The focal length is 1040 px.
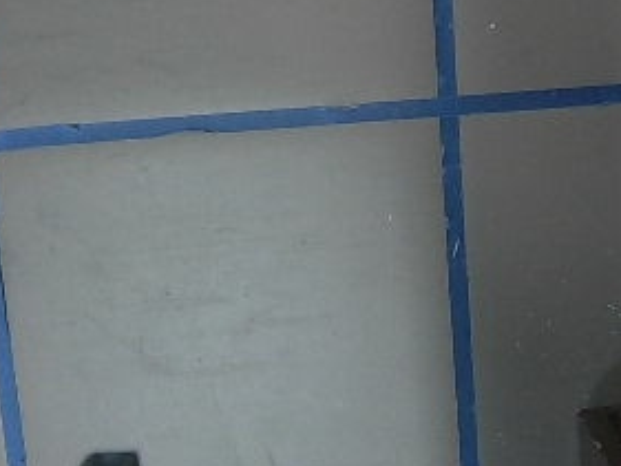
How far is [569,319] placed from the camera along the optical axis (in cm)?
52.8

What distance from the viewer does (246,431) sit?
54.9 cm

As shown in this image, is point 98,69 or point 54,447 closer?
point 98,69

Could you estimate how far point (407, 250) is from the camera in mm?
528

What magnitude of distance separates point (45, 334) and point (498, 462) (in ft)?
0.807

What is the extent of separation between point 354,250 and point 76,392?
0.164 m

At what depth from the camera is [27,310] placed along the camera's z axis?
0.546 m

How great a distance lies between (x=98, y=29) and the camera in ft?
1.704

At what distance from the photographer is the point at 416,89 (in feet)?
1.687

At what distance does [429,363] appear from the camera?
1.762 ft

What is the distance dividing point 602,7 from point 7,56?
297mm

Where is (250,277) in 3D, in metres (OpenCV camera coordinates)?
(-0.030, 0.023, 0.536)

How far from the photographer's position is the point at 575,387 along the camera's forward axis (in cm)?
53.4

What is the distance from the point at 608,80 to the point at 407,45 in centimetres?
10.2

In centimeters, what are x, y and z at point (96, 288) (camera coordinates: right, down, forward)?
(-11.0, 2.8, 54.1)

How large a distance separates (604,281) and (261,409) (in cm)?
19.0

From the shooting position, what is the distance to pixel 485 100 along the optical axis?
51.3 centimetres

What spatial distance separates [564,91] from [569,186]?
1.90 inches

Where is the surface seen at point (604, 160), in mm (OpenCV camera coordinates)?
(149, -37, 514)
